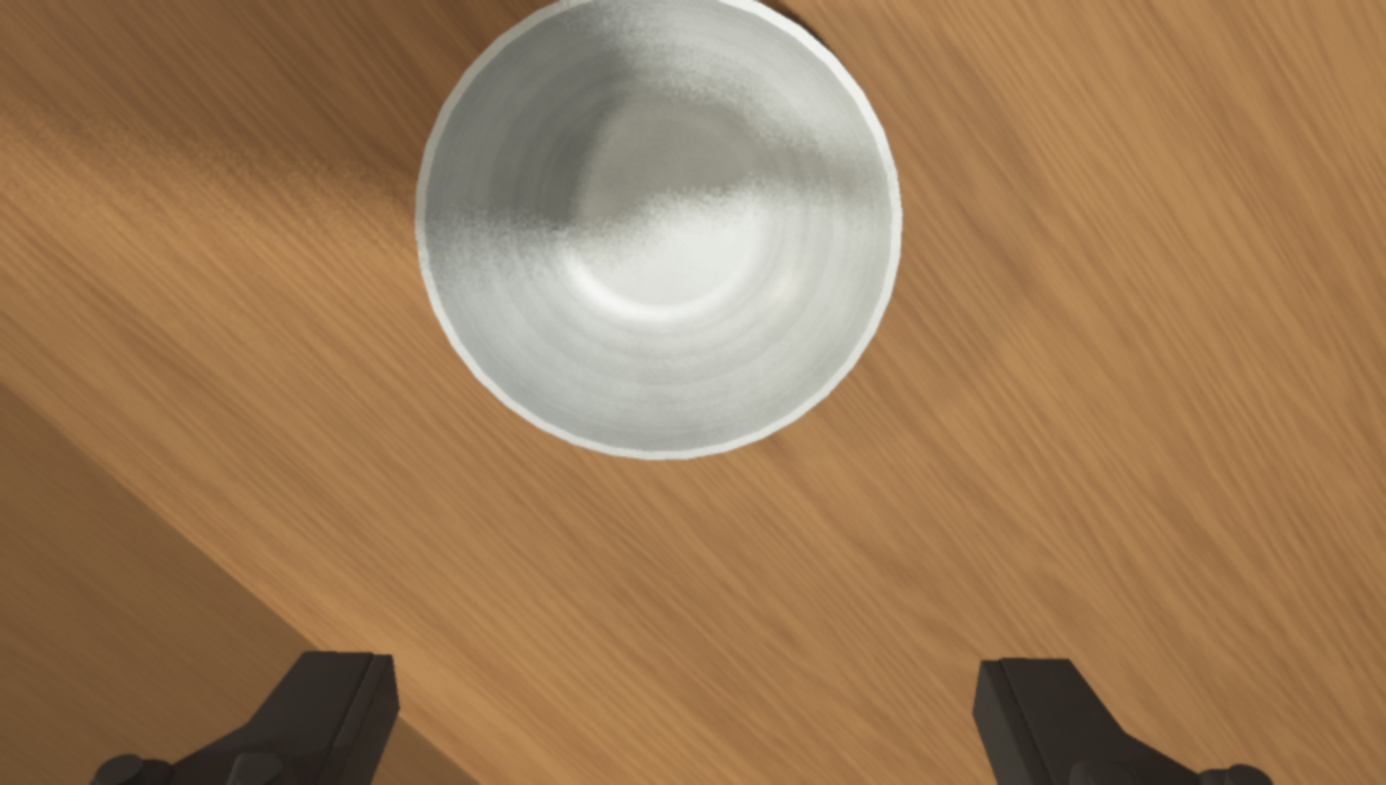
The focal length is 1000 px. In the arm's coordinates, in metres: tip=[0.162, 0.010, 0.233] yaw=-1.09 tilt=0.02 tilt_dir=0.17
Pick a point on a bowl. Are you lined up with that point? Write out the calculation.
Bowl: at (657, 223)
Spot straight below the gripper: (687, 236)
Gap right in the image ≈ -0.010 m
Gap up in the image ≈ 0.005 m
Image right, in the arm's axes = (cos(yaw), sin(yaw)) = (cos(-1.09), sin(-1.09)) = (0.462, -0.887)
Image up, in the arm's axes = (-sin(yaw), cos(yaw)) = (0.887, 0.462)
Move = gap right × image right + gap up × image up = -0.010 × (0.462, -0.887) + 0.005 × (0.887, 0.462) = (0.000, 0.011) m
Target = tip + move = (0.162, 0.010) + (0.000, 0.011) = (0.162, 0.021) m
Distance to move = √(0.000² + 0.011²) = 0.011 m
Lined up (within 0.02 m)? 0.011 < 0.02, so yes
